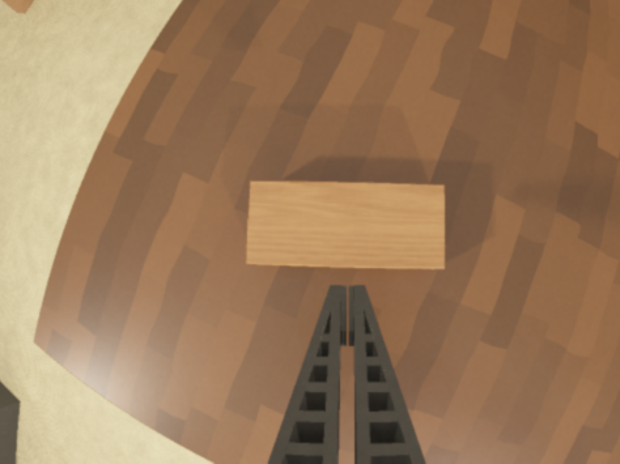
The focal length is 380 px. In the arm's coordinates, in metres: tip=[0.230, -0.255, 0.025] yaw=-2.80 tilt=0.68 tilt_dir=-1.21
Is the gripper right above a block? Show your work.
Block: at (347, 225)
Going straight down, the gripper lands at: (349, 285)
Gap right in the image ≈ -0.001 m
Gap up in the image ≈ 0.029 m
Image right, in the arm's axes = (cos(yaw), sin(yaw)) = (cos(-2.80), sin(-2.80)) = (-0.942, -0.335)
Image up, in the arm's axes = (-sin(yaw), cos(yaw)) = (0.335, -0.942)
Move = gap right × image right + gap up × image up = -0.001 × (-0.942, -0.335) + 0.029 × (0.335, -0.942) = (0.011, -0.027) m
New position = tip + move = (0.230, -0.255) + (0.011, -0.027) = (0.241, -0.282) m
Distance to move = √(0.011² + (-0.027)²) = 0.029 m
Lined up (within 0.02 m)? 0.029 ≥ 0.02, so no
